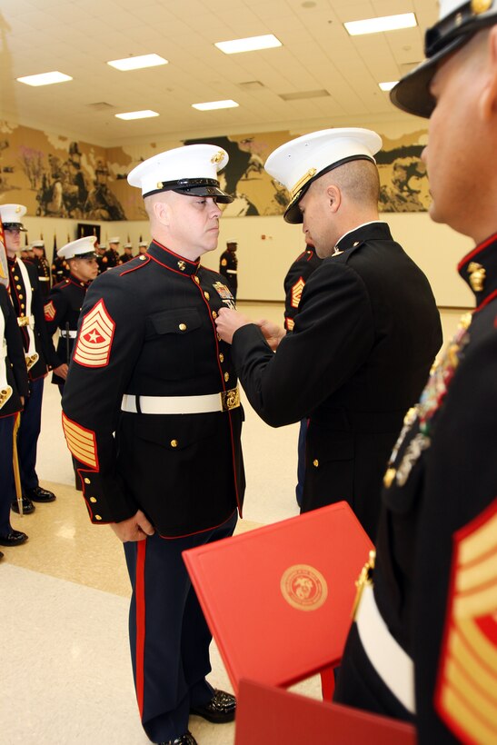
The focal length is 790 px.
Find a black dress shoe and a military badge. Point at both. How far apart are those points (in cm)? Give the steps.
Black dress shoe: at (217, 708), depth: about 205.2 cm
Military badge: at (94, 338), depth: about 174.9 cm
Gap across the image: about 97.9 cm
Depth gap = 205.2 - 174.9 = 30.3 cm
Total distance = sqrt(gap across the image^2 + depth gap^2) = sqrt(97.9^2 + 30.3^2) = 102.5 cm
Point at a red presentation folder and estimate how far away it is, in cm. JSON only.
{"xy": [281, 594], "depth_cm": 121.3}
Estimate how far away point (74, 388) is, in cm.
176.8
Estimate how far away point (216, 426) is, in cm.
188.9
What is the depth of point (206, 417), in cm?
186.4
